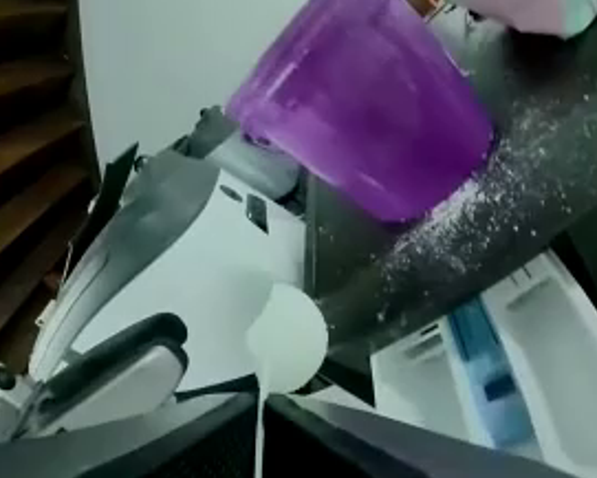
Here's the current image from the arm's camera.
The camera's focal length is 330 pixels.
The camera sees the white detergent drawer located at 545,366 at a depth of 17.6cm.
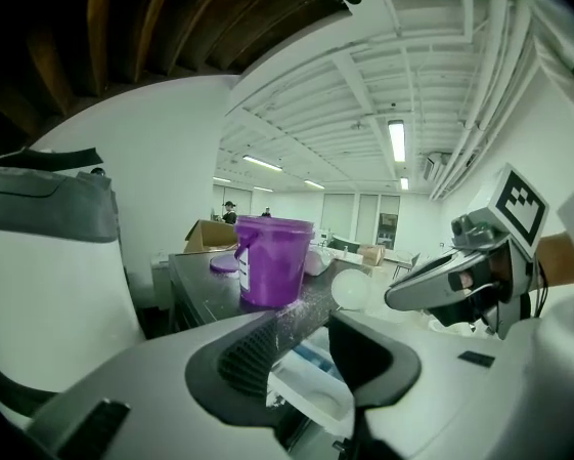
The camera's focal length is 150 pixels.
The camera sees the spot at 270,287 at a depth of 27.5cm.
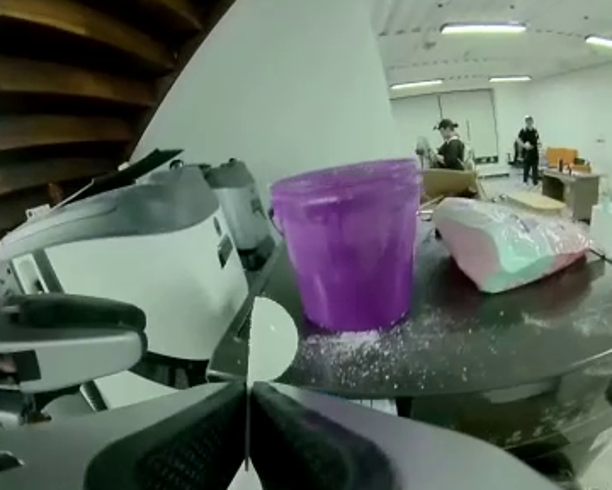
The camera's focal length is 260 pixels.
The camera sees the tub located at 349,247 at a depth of 24.6cm.
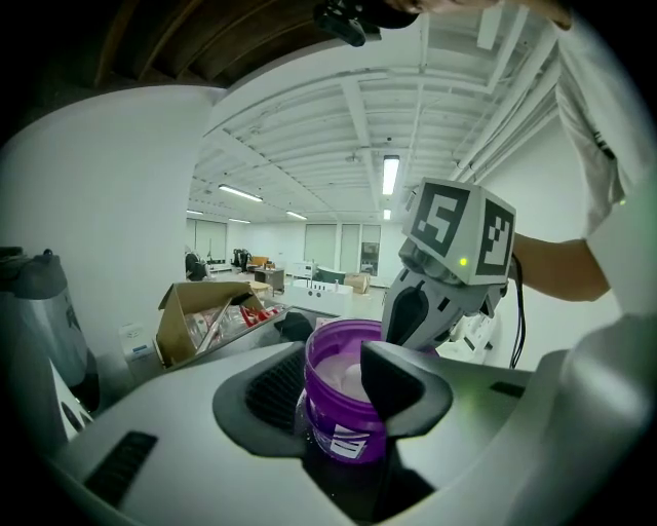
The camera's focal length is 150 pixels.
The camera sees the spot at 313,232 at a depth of 497.2cm.
